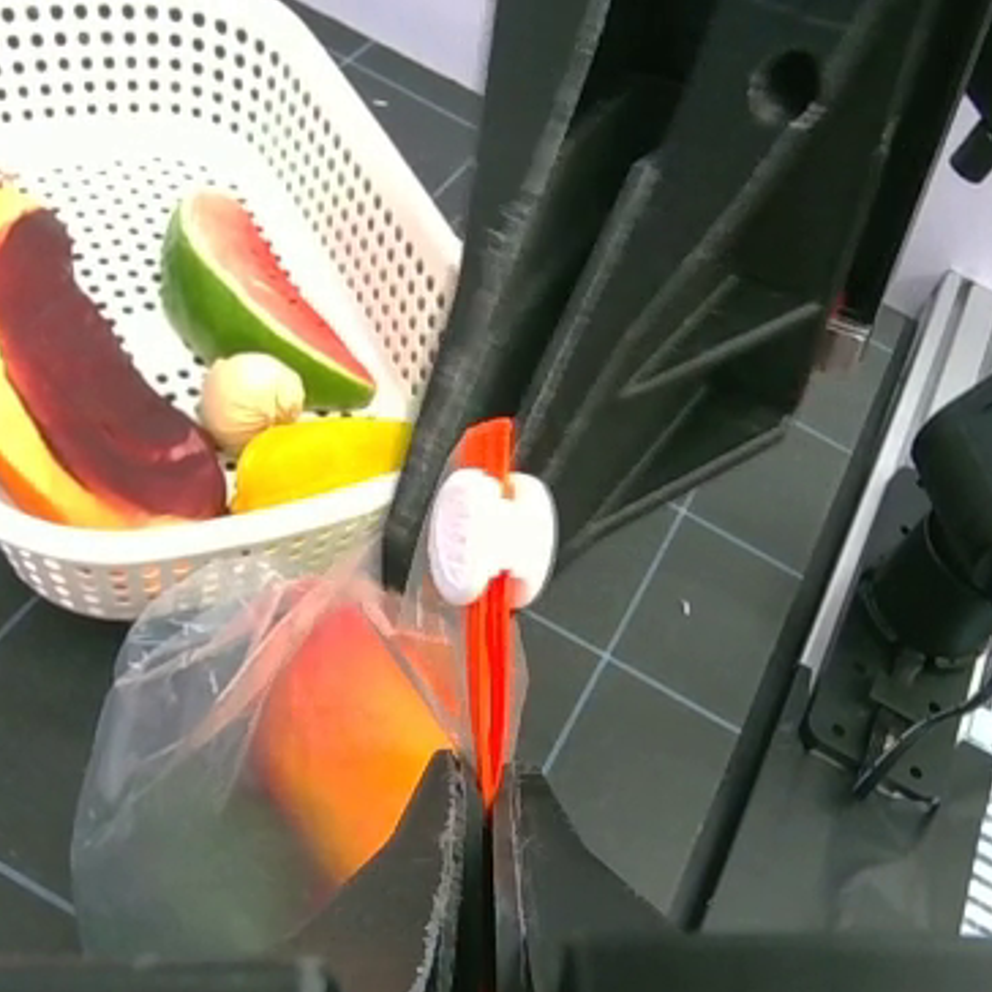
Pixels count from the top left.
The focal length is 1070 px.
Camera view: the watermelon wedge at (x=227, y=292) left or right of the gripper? left
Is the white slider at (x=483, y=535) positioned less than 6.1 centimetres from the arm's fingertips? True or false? true
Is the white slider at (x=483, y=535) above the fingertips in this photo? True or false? true
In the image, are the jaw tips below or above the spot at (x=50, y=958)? above
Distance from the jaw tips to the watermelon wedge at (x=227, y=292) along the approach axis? 35.4 centimetres
